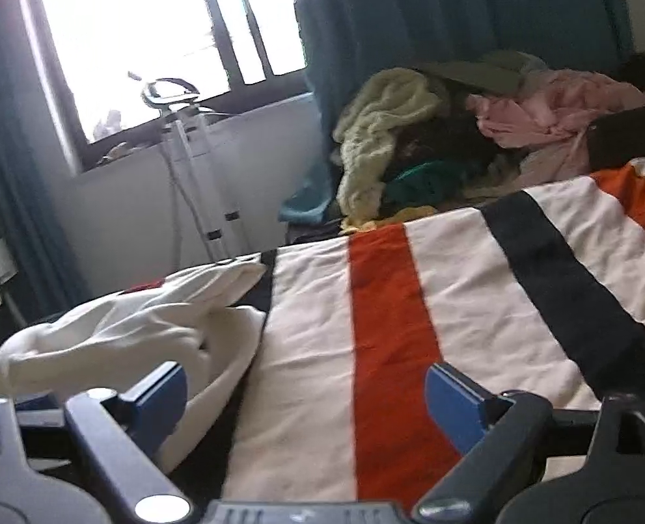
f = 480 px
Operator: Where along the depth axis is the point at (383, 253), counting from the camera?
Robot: 683 mm
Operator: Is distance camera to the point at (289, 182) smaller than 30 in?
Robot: no
